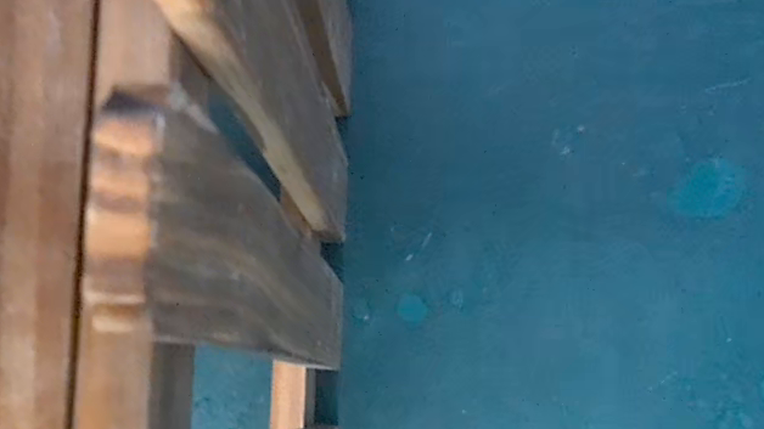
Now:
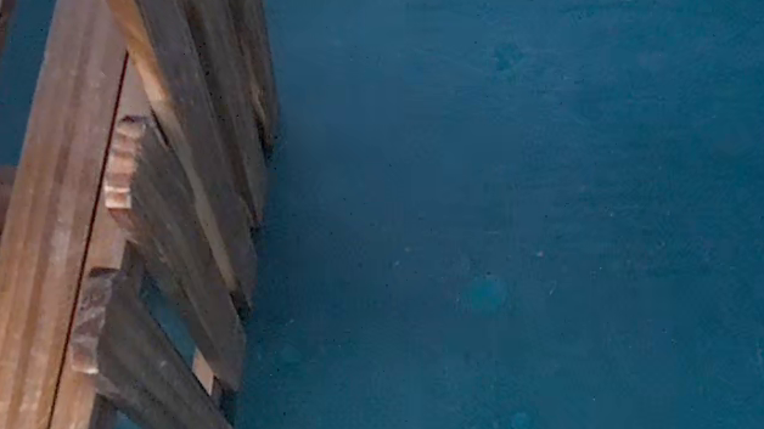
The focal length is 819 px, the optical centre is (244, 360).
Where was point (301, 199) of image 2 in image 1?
[408, 62]
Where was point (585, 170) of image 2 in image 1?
out of view
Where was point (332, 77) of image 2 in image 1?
out of view
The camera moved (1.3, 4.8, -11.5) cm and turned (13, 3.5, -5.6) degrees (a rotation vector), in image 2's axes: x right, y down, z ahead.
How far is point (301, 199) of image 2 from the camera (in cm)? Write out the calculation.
Same point in image 1: (408, 62)
Lens distortion: small, but non-square pixels can throw off triangulation
Depth ≈ 37.7 cm
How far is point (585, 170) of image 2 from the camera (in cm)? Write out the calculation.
Same point in image 1: out of view, so can't triangulate
Depth ≈ 36.5 cm
